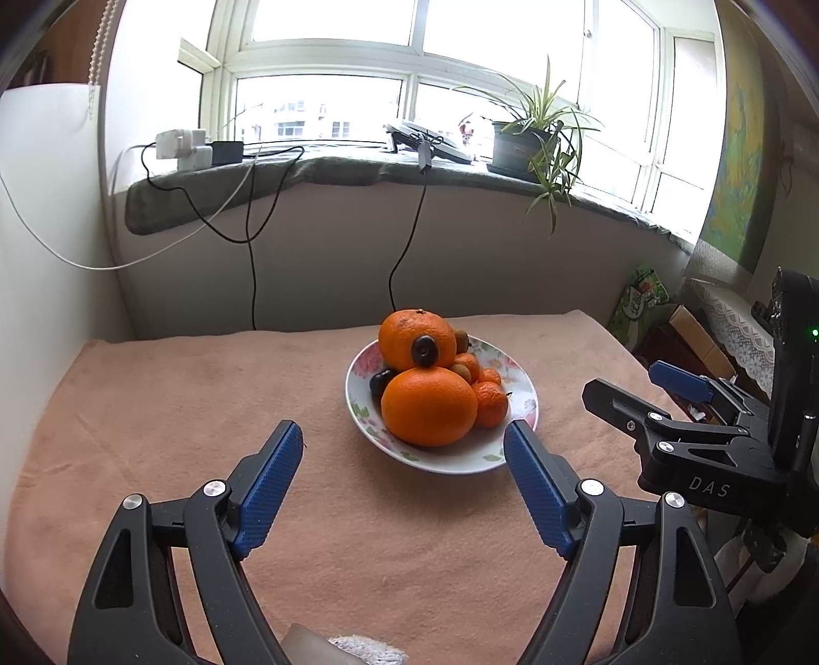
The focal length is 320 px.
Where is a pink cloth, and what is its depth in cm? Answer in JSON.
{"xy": [442, 569], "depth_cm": 17.3}
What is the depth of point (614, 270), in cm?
69.1
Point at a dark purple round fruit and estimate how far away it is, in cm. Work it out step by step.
Location: (425, 349)
Edge pixels: (425, 335), (425, 367)
Size in pixels = 367 - 335 = 32 px
Real size ≈ 2.5 cm
Depth = focal length · real size / size in pixels = 320 · 2.5 / 32 = 25.0 cm
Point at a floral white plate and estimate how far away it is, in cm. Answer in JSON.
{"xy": [479, 451], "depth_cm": 24.4}
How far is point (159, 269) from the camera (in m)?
0.398
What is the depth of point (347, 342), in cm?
37.3
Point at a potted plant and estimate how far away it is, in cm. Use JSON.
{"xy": [536, 149], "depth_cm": 44.7}
